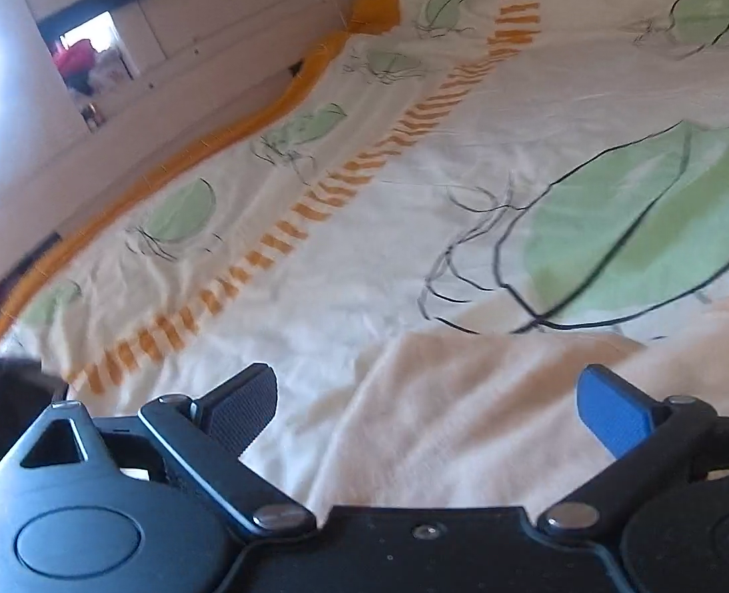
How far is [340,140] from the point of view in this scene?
2.581ft

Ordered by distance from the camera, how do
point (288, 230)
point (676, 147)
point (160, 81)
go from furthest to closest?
point (160, 81) → point (288, 230) → point (676, 147)

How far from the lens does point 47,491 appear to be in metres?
0.06

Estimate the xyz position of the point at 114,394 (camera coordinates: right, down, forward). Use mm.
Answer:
(-277, 110, 493)

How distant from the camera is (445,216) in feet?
1.56

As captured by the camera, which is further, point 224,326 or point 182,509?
point 224,326

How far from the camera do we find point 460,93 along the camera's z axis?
738 millimetres

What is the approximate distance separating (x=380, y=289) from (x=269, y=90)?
0.87 m

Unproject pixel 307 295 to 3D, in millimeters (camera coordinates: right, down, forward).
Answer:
(-55, -1, 482)

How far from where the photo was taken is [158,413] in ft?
0.30

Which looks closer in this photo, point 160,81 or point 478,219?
point 478,219

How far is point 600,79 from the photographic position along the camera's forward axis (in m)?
0.56

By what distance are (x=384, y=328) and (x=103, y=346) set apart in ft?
1.29

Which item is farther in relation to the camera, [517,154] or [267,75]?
[267,75]

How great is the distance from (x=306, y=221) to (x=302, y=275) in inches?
5.49

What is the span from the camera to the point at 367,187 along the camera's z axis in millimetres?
631

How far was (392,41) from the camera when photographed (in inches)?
39.32

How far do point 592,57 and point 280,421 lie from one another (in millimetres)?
659

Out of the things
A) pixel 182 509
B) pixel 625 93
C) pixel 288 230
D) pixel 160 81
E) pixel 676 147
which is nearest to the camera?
pixel 182 509

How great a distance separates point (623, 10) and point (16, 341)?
1.08 metres

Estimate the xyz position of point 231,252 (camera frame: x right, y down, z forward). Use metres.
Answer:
(-0.184, -0.058, 0.669)

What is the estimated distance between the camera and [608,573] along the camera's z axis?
46 mm

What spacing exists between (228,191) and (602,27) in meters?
0.70
